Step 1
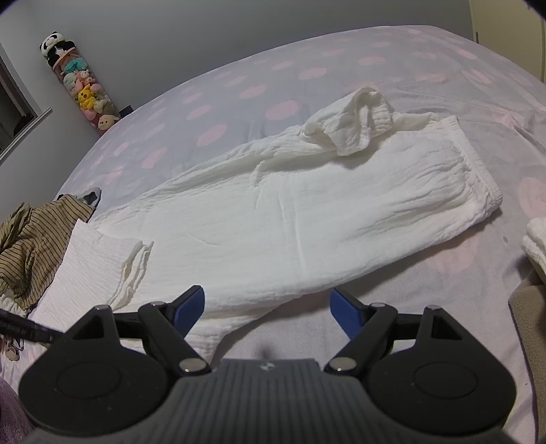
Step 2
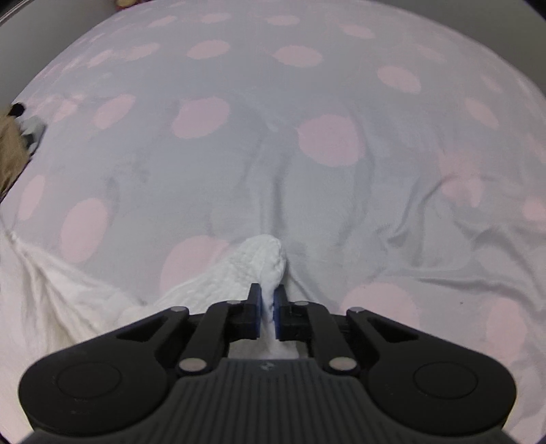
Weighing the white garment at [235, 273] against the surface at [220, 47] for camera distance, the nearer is the white garment at [235, 273].
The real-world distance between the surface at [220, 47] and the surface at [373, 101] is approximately 26.3 centimetres.
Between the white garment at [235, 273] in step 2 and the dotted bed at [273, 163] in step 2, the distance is 11.3 centimetres.
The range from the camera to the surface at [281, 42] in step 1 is 144.4 centimetres.
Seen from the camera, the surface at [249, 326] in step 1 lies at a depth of 21.6 centimetres.
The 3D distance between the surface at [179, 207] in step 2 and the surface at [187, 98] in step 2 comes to 15.9 centimetres.
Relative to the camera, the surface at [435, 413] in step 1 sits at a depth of 3.4 centimetres.
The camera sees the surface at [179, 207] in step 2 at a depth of 21.7 centimetres.
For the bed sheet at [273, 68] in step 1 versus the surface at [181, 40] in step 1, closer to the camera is the bed sheet at [273, 68] in step 1.
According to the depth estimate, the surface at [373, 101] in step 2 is 26.0 centimetres from the camera.
